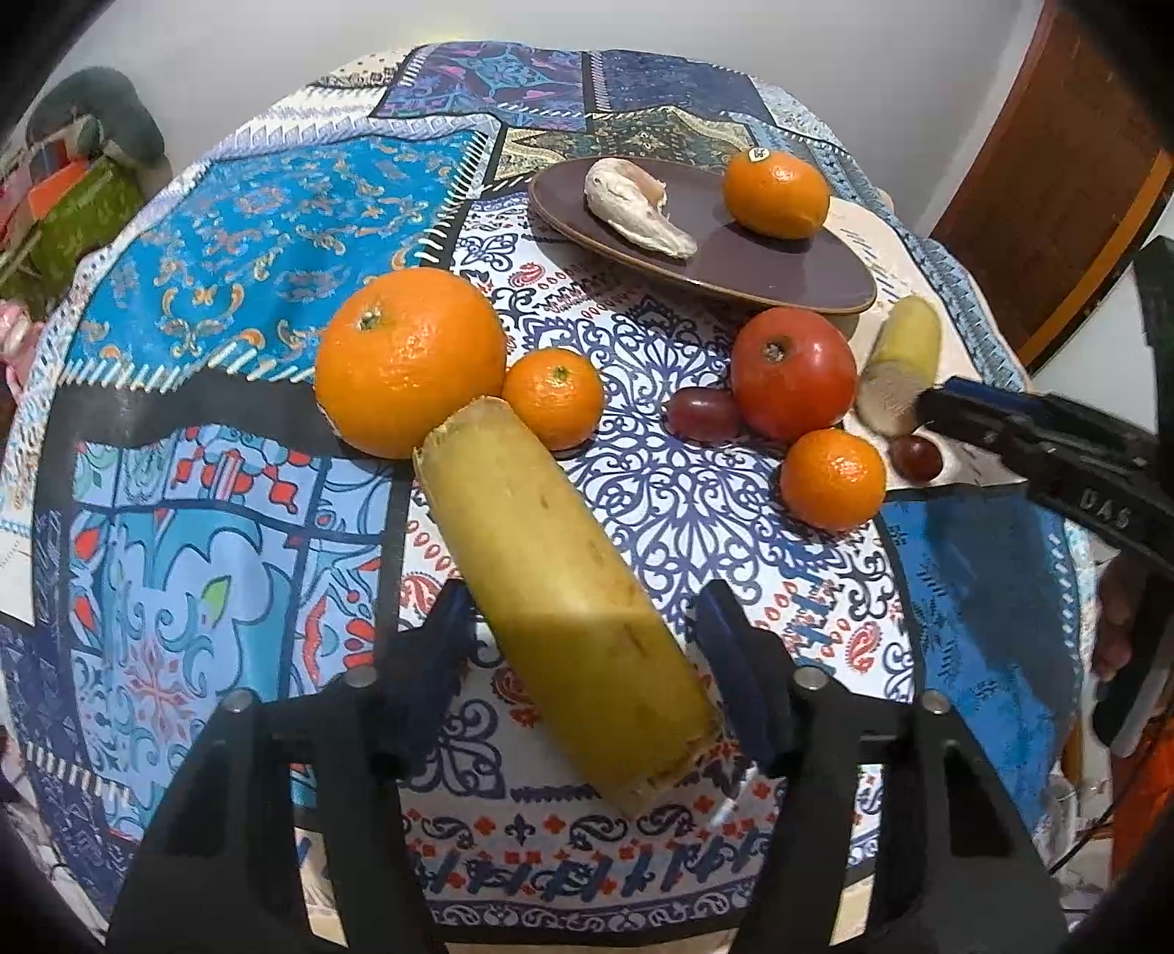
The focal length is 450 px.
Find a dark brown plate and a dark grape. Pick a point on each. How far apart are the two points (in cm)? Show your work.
Dark brown plate: at (817, 273), depth ≈ 21.2 cm
Dark grape: at (703, 415), depth ≈ 15.0 cm
Gap in the image plane ≈ 12.8 cm
Depth gap = 21.2 - 15.0 = 6.2 cm
Total distance = sqrt(gap in the image plane^2 + depth gap^2) = sqrt(12.8^2 + 6.2^2) = 14.2 cm
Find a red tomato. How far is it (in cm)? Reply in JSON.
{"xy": [792, 369], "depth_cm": 13.2}
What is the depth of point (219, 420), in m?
0.120
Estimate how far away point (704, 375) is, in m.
0.171
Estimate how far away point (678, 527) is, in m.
0.137
